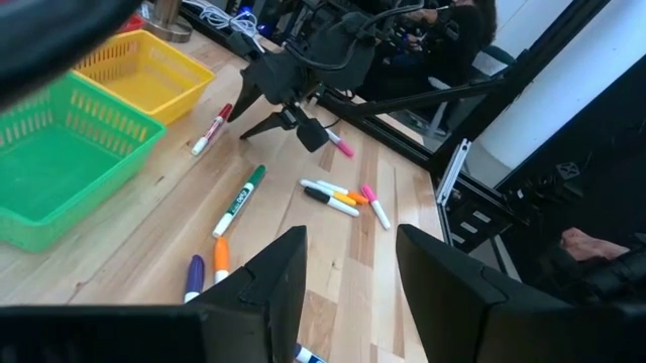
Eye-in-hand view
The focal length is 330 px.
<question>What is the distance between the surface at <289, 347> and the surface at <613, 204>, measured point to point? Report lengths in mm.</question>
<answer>I get 2615 mm.</answer>
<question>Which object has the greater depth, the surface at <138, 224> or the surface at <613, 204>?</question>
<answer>The surface at <613, 204>, I'd say.</answer>
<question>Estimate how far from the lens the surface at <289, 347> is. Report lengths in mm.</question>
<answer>That's 79 mm.</answer>
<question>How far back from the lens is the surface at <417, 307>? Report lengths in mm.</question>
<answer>90 mm, roughly.</answer>
